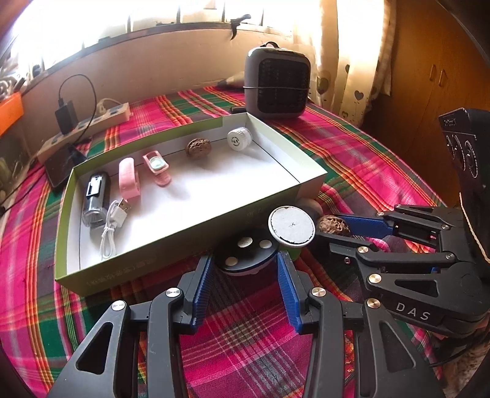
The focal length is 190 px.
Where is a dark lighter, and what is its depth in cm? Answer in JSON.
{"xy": [96, 199], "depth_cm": 13.9}
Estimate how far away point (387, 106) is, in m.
0.644
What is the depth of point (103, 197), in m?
0.148
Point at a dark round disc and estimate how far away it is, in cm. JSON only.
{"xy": [245, 253], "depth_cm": 12.2}
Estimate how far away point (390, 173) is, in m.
0.237
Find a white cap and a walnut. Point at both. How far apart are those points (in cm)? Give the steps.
White cap: pixel (239, 138), depth ≈ 21.2 cm
Walnut: pixel (198, 147), depth ≈ 19.5 cm
Difference across the image ≈ 4.7 cm
Depth difference = 21.2 - 19.5 = 1.7 cm
Total distance = √(difference across the image² + depth difference²) = √(4.7² + 1.7²) = 5.0 cm
